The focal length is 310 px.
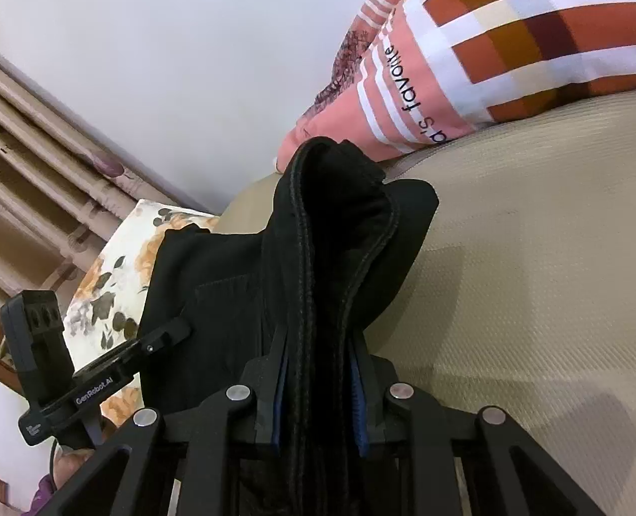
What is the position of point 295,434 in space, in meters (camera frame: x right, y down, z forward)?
(-0.006, 0.049, 0.076)

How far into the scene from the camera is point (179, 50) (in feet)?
1.523

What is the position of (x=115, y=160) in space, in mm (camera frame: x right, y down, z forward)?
(-706, -338, 868)

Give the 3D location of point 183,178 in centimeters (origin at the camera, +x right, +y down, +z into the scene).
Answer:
(-43.5, -25.6, 90.5)

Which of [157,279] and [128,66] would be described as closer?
[157,279]

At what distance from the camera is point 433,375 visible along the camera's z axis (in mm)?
153

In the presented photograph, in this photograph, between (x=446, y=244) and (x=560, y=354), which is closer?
(x=560, y=354)

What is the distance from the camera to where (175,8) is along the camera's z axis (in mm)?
371

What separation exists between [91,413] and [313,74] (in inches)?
21.25

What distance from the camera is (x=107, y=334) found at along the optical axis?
56.7cm

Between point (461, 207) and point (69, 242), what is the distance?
1.047m

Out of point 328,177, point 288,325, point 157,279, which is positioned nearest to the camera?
point 288,325

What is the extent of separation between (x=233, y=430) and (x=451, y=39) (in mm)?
256

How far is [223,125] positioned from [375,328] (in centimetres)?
61.4

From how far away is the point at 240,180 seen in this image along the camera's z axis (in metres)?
0.817

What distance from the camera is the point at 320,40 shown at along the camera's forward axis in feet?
1.270

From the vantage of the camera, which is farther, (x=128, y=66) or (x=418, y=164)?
(x=128, y=66)

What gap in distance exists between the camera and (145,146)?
2.635ft

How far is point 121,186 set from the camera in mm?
879

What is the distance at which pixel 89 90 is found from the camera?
61.1 cm

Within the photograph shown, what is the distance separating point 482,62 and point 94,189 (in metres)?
1.066

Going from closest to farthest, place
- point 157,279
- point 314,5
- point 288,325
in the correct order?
point 288,325 < point 157,279 < point 314,5

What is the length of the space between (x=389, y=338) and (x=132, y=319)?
59.7 cm
